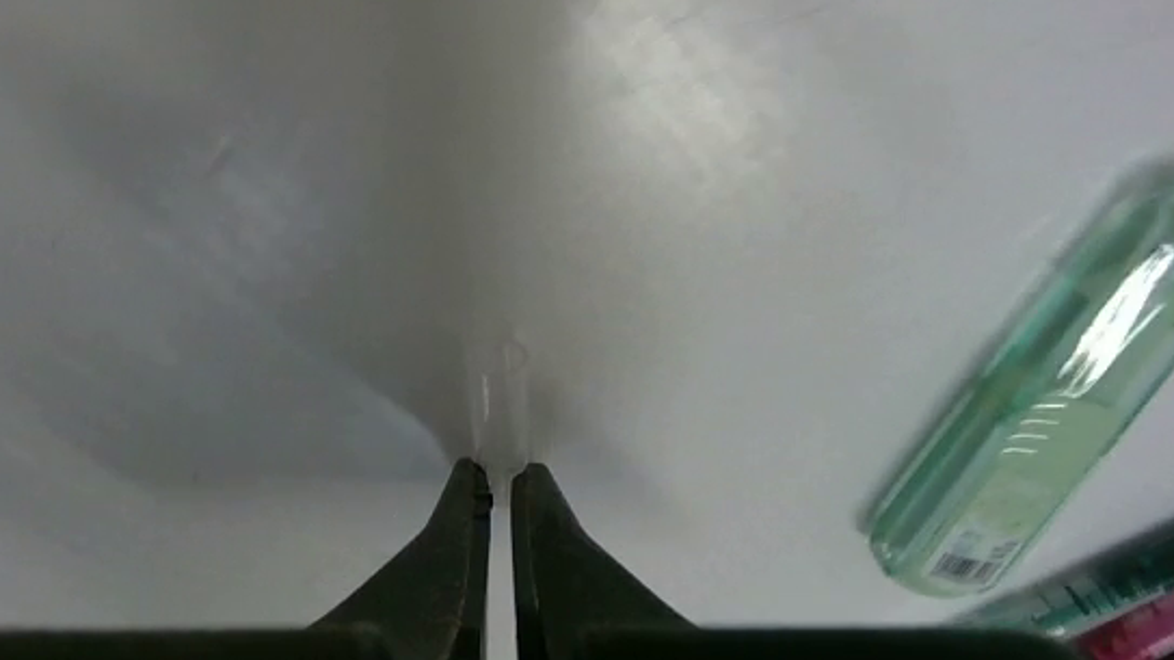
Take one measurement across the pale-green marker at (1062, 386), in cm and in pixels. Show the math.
Physical span ~ 2.7 cm
Edges: (997, 334), (1122, 434)
Apparent span = sqrt((1122 - 997)**2 + (434 - 334)**2) = 160 px
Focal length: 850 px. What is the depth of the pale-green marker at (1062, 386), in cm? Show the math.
Depth = focal length * physical span / apparent span = 850 * 2.7 / 160 = 14.3 cm
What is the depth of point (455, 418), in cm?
14.5
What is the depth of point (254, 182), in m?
0.119
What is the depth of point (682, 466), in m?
0.155
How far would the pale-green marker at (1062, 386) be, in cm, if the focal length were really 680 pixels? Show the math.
Depth = focal length * physical span / apparent span = 680 * 2.7 / 160 = 11.5 cm
